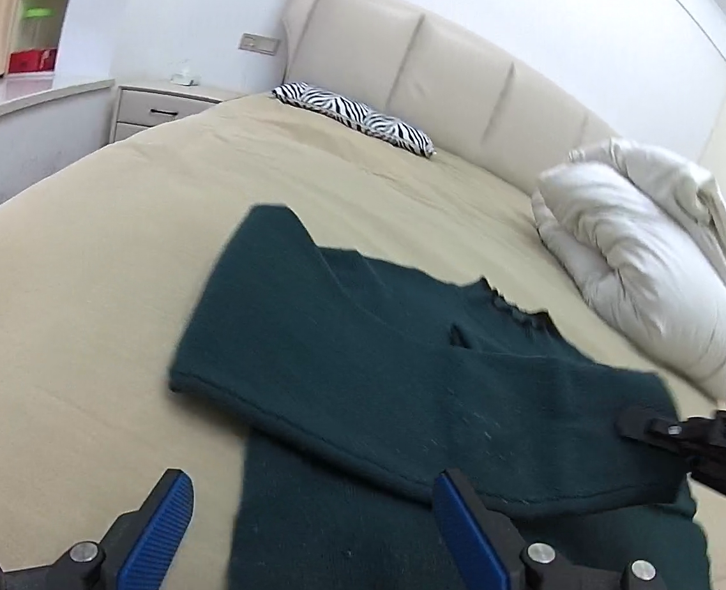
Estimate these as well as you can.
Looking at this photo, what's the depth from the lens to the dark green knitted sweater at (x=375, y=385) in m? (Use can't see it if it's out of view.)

0.201 meters

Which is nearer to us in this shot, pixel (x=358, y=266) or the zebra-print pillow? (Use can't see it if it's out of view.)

pixel (x=358, y=266)

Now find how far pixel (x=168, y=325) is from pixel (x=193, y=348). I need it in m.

0.036 meters

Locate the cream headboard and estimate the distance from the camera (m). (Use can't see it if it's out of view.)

(x=439, y=53), 1.550 meters

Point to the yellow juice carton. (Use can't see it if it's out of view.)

can't see it

